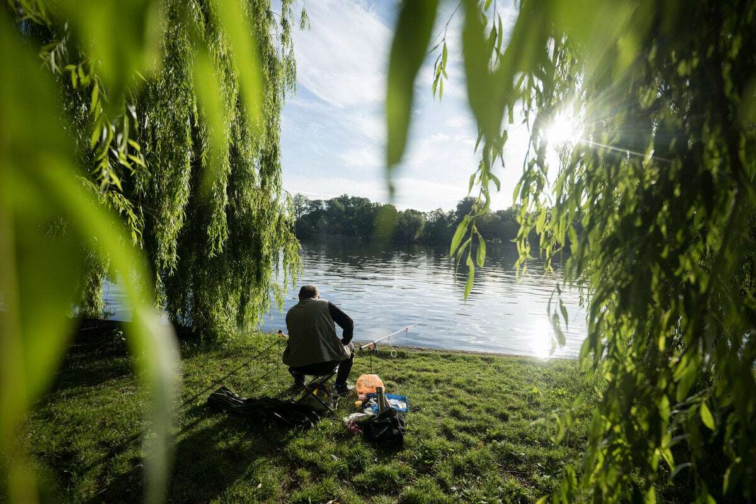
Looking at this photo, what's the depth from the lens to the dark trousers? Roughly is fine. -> 4.4 m
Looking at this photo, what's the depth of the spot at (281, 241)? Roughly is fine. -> 5.8 m
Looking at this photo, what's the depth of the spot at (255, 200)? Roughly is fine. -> 5.4 m
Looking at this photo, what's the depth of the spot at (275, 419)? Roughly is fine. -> 3.8 m
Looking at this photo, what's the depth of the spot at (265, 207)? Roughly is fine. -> 5.5 m
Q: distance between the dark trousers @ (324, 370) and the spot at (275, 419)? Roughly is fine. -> 0.7 m
